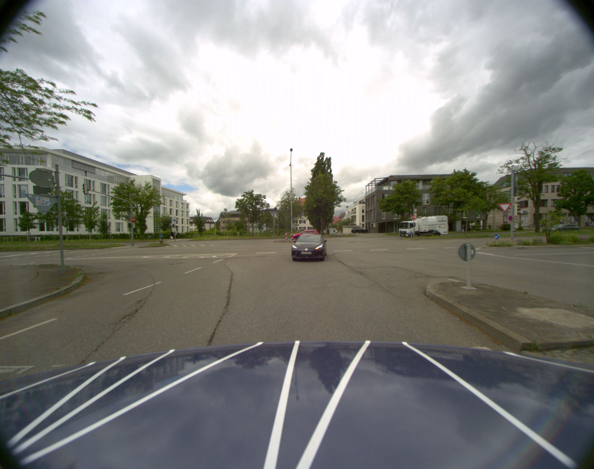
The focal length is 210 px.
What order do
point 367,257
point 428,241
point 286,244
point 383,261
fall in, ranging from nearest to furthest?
point 383,261, point 367,257, point 428,241, point 286,244

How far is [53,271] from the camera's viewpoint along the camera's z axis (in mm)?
9840

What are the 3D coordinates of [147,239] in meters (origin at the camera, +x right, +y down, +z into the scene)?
(-27.93, 0.54, 38.69)

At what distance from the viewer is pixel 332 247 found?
1755cm

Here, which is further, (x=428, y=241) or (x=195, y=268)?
(x=428, y=241)

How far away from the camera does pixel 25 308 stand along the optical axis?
4.68 metres

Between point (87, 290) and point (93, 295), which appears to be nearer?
point (93, 295)

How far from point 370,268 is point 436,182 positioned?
42.4m

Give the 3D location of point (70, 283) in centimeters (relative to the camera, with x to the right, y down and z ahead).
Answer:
(-757, 156, 694)

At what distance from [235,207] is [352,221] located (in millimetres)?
34570

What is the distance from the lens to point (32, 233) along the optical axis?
35786mm

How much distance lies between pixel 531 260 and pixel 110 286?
16635 mm

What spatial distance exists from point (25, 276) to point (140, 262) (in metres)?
4.86

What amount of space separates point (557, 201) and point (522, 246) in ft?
147

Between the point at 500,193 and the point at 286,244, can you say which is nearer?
the point at 286,244

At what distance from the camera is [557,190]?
4298 cm

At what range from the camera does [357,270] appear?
26.2 feet

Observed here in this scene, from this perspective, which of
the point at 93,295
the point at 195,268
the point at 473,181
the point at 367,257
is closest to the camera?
the point at 93,295

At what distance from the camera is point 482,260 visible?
30.5ft

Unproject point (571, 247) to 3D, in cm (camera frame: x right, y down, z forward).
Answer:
(1627, 66, 1239)

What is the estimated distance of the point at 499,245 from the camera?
15239 millimetres

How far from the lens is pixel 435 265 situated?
336 inches

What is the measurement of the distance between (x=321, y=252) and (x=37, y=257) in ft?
76.1
